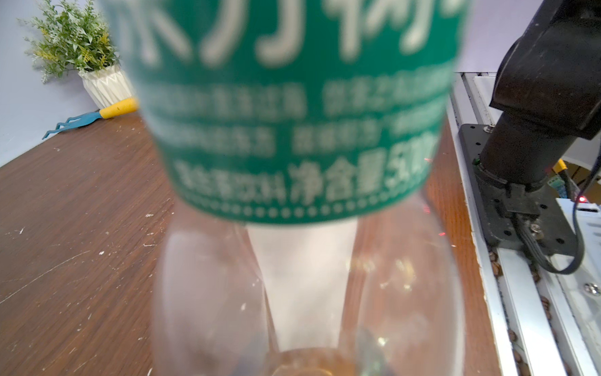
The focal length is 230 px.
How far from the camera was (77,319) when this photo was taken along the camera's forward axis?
198mm

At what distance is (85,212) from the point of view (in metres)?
0.294

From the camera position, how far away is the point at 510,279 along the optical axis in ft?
0.624

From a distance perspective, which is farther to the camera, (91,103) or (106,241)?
(91,103)

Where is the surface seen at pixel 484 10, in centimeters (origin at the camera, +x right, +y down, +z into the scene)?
(31.2, -28.1, 40.3)

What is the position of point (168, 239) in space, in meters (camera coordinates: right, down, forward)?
(-0.133, 0.050, 0.230)

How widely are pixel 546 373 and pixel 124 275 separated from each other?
1.161ft

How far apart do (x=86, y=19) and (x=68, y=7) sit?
0.108ft

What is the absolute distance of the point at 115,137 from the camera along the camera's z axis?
1.398 feet

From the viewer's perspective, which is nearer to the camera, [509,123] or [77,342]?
[77,342]

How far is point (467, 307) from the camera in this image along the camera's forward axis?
0.580ft

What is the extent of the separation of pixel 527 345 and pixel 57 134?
73.8 cm

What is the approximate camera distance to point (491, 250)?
0.214 meters

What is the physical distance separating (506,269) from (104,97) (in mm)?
711

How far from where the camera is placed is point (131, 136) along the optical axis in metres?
0.425

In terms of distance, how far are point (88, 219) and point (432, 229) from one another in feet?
1.301

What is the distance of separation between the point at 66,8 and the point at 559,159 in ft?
2.458

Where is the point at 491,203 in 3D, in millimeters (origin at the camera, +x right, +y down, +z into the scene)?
(200, 15, 234)

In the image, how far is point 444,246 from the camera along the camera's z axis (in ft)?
0.690

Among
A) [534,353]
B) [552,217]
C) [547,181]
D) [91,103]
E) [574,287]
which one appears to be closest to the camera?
[534,353]

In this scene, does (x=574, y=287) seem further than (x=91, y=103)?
No

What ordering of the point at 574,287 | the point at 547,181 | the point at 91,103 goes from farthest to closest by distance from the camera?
the point at 91,103, the point at 547,181, the point at 574,287

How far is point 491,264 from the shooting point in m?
0.204
